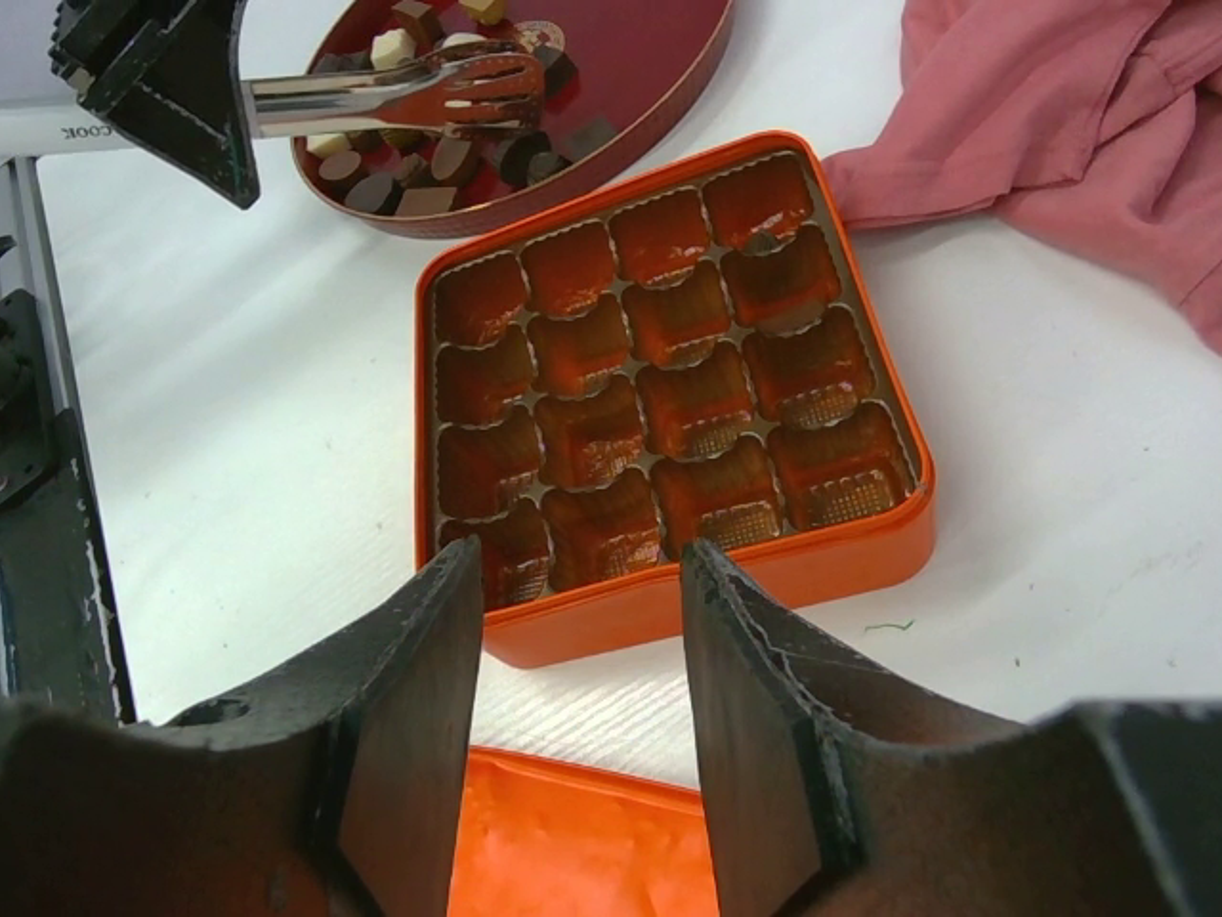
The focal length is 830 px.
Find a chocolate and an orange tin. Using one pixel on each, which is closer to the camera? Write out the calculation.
Chocolate: pixel (375, 195), depth ≈ 48.0 cm
Orange tin: pixel (661, 400), depth ≈ 34.2 cm
Comparison: 34.2 < 48.0
Answer: orange tin
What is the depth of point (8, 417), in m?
0.53
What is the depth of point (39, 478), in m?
0.50
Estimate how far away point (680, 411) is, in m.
0.34
